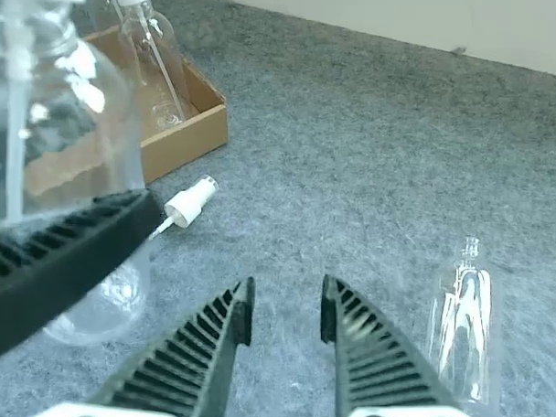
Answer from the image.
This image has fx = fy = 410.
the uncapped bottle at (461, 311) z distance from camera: 27.3 centimeters
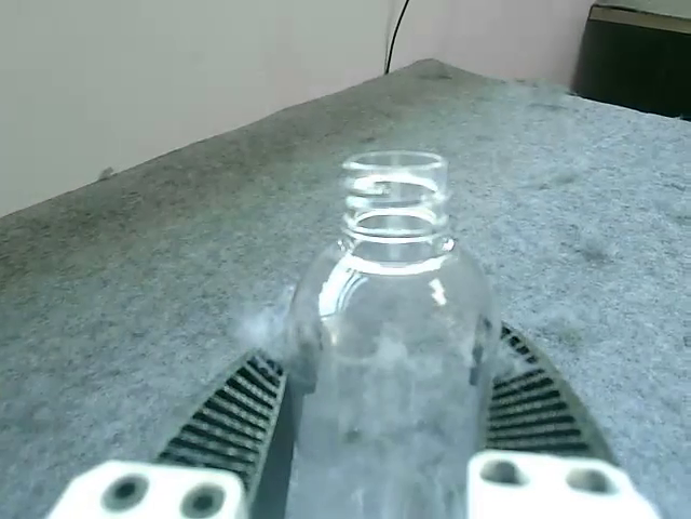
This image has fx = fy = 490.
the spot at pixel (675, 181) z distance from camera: 41.5 centimeters
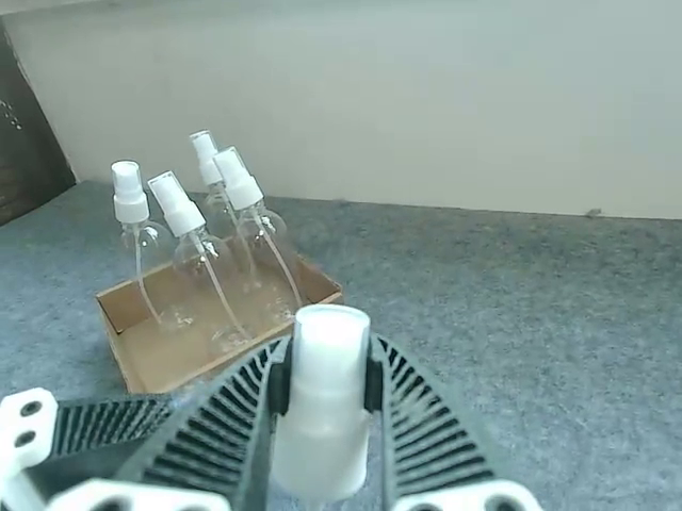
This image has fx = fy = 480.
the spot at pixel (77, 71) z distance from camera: 62.5 centimeters
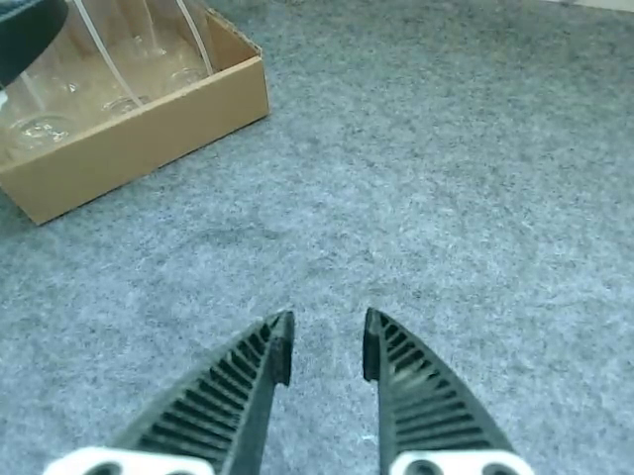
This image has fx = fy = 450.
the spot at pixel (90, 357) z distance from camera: 19.7 centimeters
